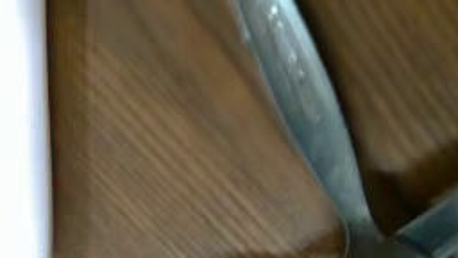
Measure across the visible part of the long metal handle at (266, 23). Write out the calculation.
Actual span ~ 1.1 cm
Edges: (244, 34), (297, 9)
Span in the image = sqrt((297 - 244)**2 + (34 - 9)**2) = 59 px
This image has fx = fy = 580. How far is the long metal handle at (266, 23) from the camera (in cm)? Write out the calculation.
Depth = focal length * actual span / span in the image = 580 * 1.1 / 59 = 10.8 cm
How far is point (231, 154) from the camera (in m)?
0.120
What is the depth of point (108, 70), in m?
0.116
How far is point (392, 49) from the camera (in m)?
0.111
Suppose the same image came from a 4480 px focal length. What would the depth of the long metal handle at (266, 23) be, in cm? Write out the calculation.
Depth = focal length * actual span / span in the image = 4480 * 1.1 / 59 = 83.5 cm
